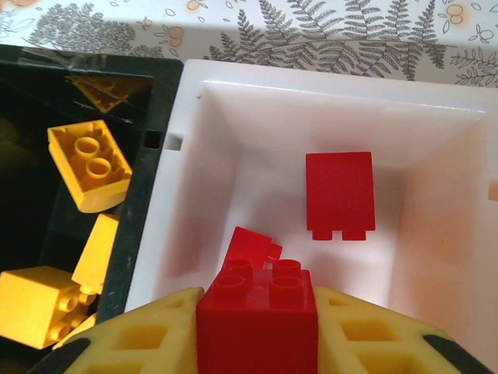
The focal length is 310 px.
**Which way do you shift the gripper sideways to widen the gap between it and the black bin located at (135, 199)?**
Right

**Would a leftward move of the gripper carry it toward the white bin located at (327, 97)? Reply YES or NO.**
NO

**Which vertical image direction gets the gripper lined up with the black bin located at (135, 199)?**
Up

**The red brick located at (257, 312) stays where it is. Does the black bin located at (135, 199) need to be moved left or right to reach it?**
Right

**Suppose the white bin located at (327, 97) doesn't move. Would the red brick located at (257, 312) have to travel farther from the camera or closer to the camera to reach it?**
Farther

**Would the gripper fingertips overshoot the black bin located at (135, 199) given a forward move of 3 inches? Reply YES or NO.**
YES

